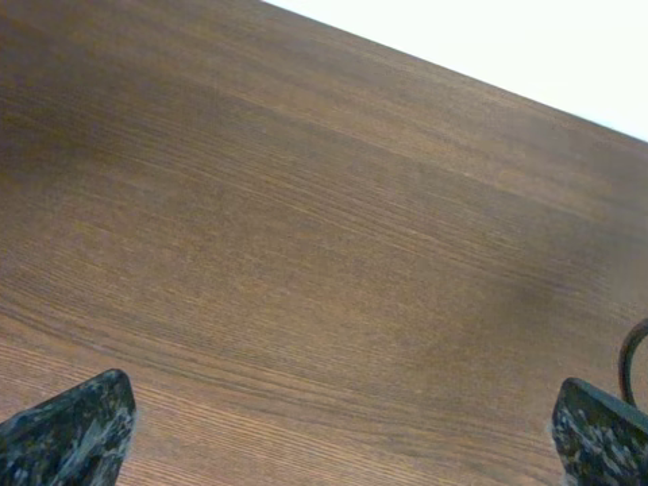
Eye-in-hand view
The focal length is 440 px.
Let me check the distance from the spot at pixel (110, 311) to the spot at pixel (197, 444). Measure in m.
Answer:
0.122 meters
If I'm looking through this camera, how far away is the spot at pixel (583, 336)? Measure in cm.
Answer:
39.6 centimeters
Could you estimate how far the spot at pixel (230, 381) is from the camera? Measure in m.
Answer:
0.338 meters
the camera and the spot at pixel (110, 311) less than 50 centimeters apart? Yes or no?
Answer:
Yes
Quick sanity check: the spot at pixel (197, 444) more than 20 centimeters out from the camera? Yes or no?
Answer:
Yes
